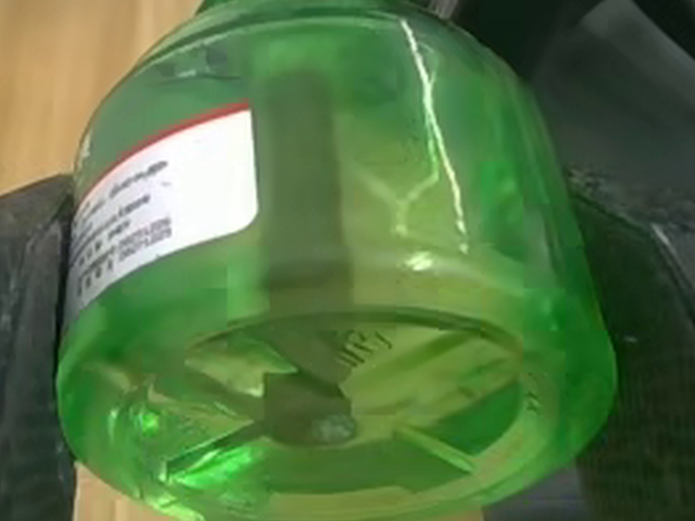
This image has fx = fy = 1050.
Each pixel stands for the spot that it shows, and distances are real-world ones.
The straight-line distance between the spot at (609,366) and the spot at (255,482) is 31 millimeters.
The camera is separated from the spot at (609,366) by 80 millimeters.
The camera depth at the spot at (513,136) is 82 millimeters.
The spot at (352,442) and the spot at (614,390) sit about 21 millimeters from each other.
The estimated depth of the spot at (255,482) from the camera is 90 millimeters.
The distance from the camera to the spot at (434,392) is 81 millimeters.
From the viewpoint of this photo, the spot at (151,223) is 73 millimeters away.
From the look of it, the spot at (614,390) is 82 millimeters from the camera.
